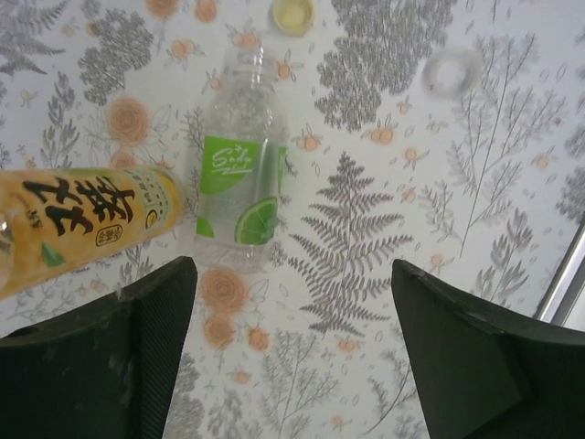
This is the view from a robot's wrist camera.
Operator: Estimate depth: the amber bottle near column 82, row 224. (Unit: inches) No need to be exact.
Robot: approx. 8 inches
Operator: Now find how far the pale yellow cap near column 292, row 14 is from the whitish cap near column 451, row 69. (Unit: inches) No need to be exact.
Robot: approx. 5 inches
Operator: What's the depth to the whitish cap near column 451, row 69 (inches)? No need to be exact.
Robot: approx. 11 inches
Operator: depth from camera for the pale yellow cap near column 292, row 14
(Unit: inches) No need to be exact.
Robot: approx. 11 inches
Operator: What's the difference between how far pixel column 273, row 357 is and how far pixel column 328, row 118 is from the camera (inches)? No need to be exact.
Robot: approx. 2 inches
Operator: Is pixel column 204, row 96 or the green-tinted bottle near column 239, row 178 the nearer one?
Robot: the green-tinted bottle near column 239, row 178
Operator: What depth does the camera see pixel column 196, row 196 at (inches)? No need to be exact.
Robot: approx. 13 inches
